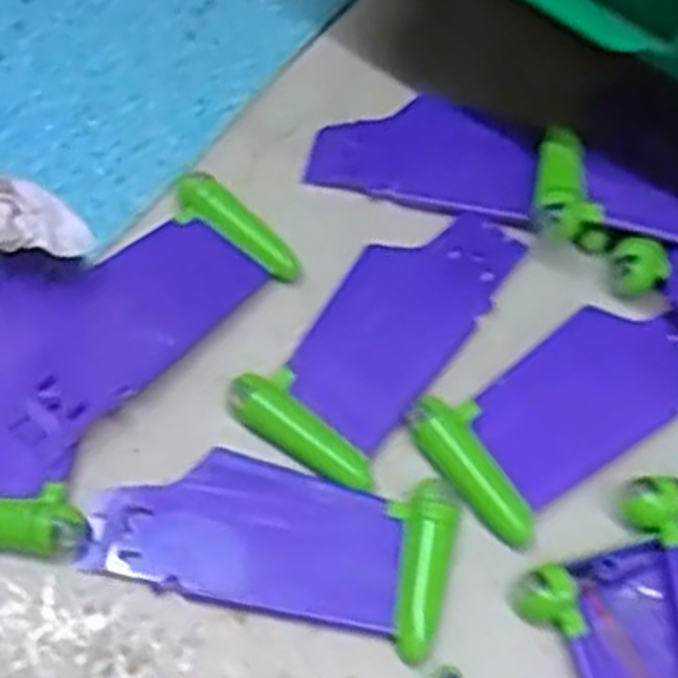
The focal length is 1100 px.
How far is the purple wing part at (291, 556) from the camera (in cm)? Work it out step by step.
Edges: (94, 508), (442, 608)
Real span ≈ 9.0 cm
Apparent span = √((442 − 94)² + (608 − 508)²) = 362 px
Depth = focal length × real span / apparent span = 1100 × 9.0 / 362 = 27.3 cm
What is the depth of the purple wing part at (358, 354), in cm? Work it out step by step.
Edges: (476, 217), (311, 470)
Real span ≈ 8.3 cm
Apparent span = √((476 − 311)² + (470 − 217)²) = 302 px
Depth = focal length × real span / apparent span = 1100 × 8.3 / 302 = 30.2 cm
